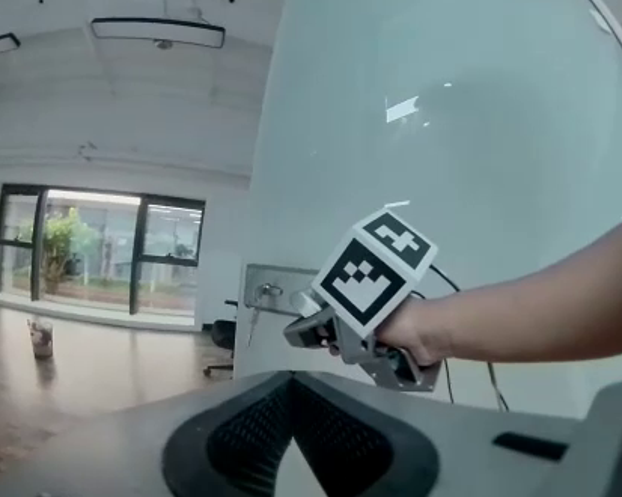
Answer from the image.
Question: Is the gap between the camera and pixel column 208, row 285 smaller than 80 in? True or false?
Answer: false

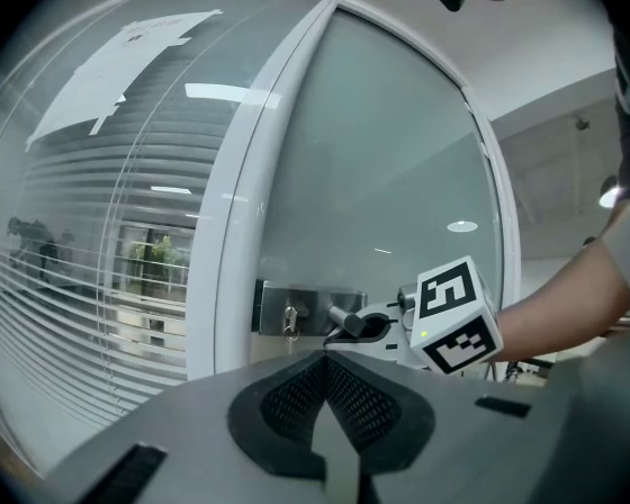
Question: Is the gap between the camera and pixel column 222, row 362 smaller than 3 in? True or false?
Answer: false

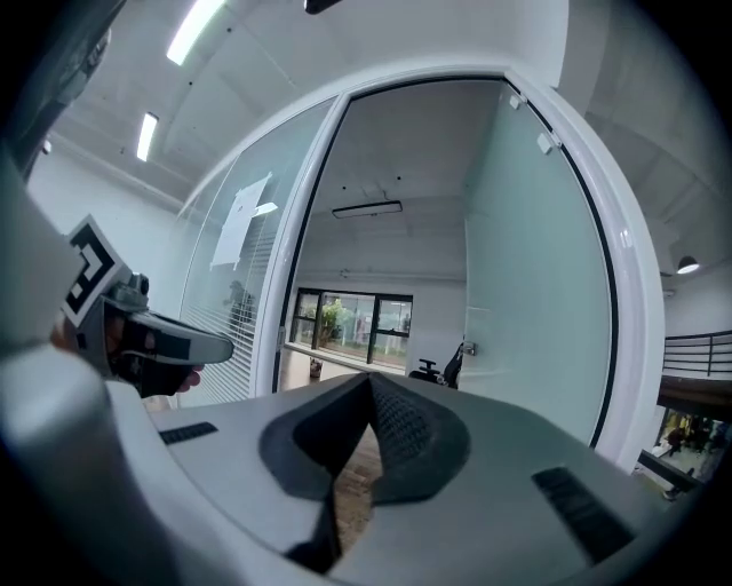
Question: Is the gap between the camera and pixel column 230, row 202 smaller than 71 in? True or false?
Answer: true

